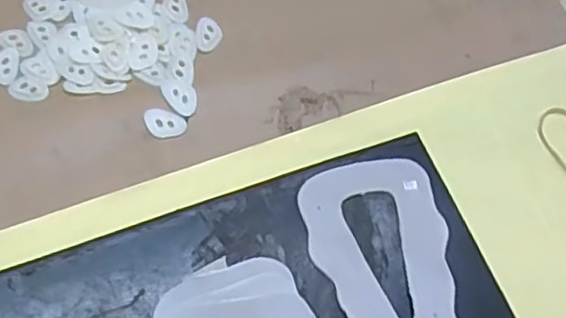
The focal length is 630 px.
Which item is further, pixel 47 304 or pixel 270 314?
pixel 47 304

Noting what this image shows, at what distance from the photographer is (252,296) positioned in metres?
0.289

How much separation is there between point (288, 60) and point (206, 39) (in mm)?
55

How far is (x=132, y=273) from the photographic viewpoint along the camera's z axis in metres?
0.330

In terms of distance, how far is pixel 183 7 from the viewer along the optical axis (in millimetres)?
418

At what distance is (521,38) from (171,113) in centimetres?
23.3

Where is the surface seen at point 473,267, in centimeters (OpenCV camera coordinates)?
(10.1, 5.8, 35.3)

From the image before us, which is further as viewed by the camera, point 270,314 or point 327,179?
point 327,179

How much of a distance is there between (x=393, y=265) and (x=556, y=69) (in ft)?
0.590

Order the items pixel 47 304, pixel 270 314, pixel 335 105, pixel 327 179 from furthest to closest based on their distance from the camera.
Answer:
pixel 335 105, pixel 327 179, pixel 47 304, pixel 270 314

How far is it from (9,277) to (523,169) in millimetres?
307

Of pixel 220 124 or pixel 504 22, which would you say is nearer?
pixel 220 124

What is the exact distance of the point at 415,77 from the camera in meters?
0.419

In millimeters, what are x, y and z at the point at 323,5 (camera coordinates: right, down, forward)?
(27, -104, 437)

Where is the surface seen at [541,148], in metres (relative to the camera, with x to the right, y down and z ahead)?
(0.156, -0.006, 0.408)

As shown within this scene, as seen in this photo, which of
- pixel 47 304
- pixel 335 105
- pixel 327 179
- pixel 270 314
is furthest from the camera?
pixel 335 105

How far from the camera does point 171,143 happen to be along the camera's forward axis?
380mm

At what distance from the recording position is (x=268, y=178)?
36.0cm

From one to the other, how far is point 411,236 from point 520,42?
16.3 cm

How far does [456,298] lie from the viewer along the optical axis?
344 millimetres

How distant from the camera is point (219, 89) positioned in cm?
40.0

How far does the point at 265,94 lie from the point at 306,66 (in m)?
0.034

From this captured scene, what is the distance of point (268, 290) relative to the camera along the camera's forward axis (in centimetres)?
29.2
